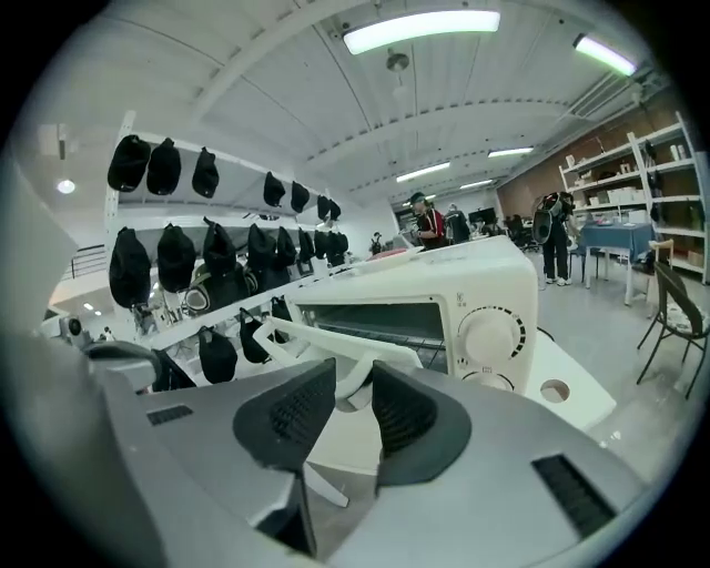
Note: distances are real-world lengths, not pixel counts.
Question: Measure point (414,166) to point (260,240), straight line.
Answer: Approximately 435 cm.

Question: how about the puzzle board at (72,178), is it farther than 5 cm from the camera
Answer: I can't see the puzzle board here.

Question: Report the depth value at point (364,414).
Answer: I'd estimate 29 cm.

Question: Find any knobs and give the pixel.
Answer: (490,332)

